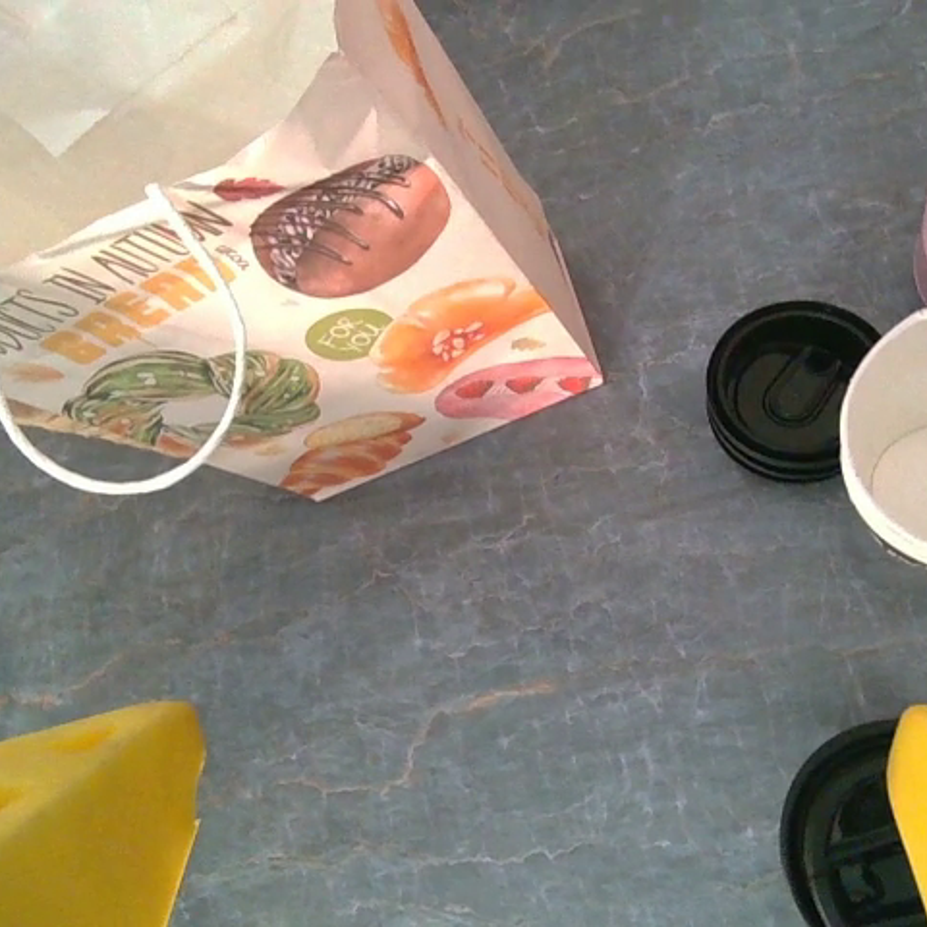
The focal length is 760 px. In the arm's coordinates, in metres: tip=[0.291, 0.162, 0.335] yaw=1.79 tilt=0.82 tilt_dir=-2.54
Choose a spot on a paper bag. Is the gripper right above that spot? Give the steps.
Paper bag: pixel (313, 134)
Spot straight below the gripper: (780, 698)
Error right in the image ≈ -0.098 m
Error up in the image ≈ 0.164 m
Image right, in the arm's axes = (cos(yaw), sin(yaw)) = (cos(1.79), sin(1.79)) = (-0.217, 0.976)
Image up, in the arm's axes = (-sin(yaw), cos(yaw)) = (-0.976, -0.217)
Move = error right · image right + error up · image up = -0.098 · (-0.217, 0.976) + 0.164 · (-0.976, -0.217) = (-0.139, -0.131) m
Target = tip + move = (0.291, 0.162) + (-0.139, -0.131) = (0.152, 0.031) m
Length of the move = √((-0.139)² + (-0.131)²) = 0.191 m
Lined up (within 0.02 m)? 0.191 ≥ 0.02, so no
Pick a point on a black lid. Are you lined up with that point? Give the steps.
Black lid: pixel (781, 367)
Spot straight below the gripper: (780, 698)
Error right in the image ≈ 0.017 m
Error up in the image ≈ 0.163 m
Image right, in the arm's axes = (cos(yaw), sin(yaw)) = (cos(1.79), sin(1.79)) = (-0.217, 0.976)
Image up, in the arm's axes = (-sin(yaw), cos(yaw)) = (-0.976, -0.217)
Move = error right · image right + error up · image up = 0.017 · (-0.217, 0.976) + 0.163 · (-0.976, -0.217) = (-0.163, -0.019) m
Target = tip + move = (0.291, 0.162) + (-0.163, -0.019) = (0.128, 0.143) m
Length of the move = √((-0.163)² + (-0.019)²) = 0.164 m
Lined up (within 0.02 m)? 0.164 ≥ 0.02, so no
